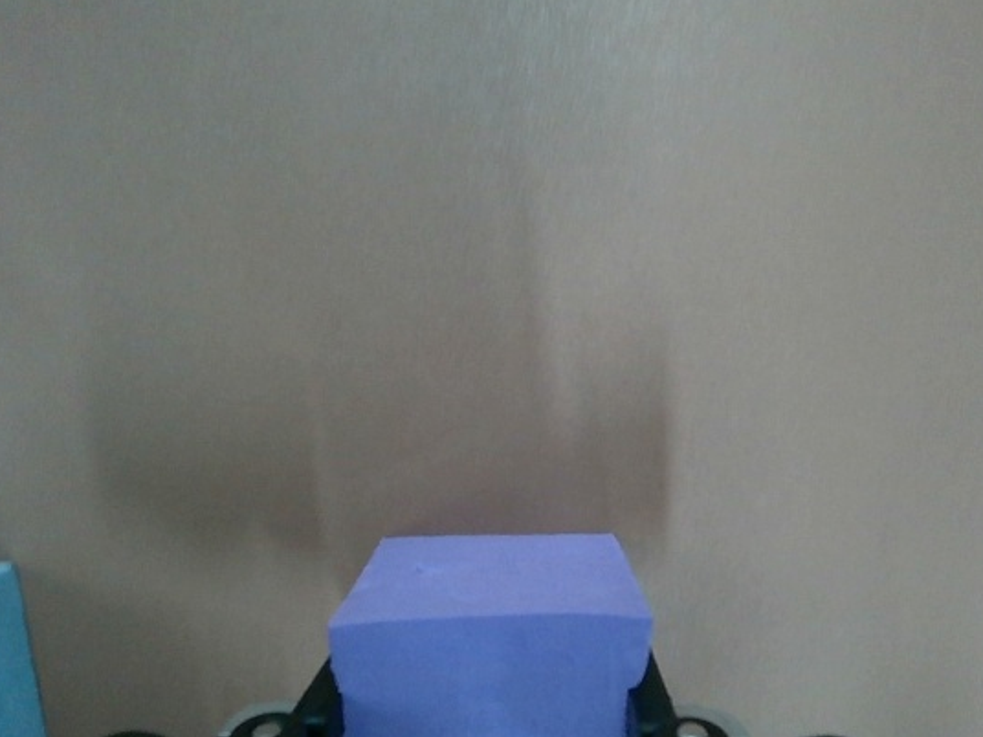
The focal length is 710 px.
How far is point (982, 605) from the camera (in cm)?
19.2
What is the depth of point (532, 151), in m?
0.17
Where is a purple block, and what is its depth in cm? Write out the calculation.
Pixel: (490, 655)
Edge pixels: (343, 696), (626, 696)
Size in the image = 626 − 343 = 283 px
Physical size ≈ 5.2 cm
Depth = focal length × physical size ÷ size in the image = 710 × 5.2 ÷ 283 = 13.0 cm
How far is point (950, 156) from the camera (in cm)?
17.6
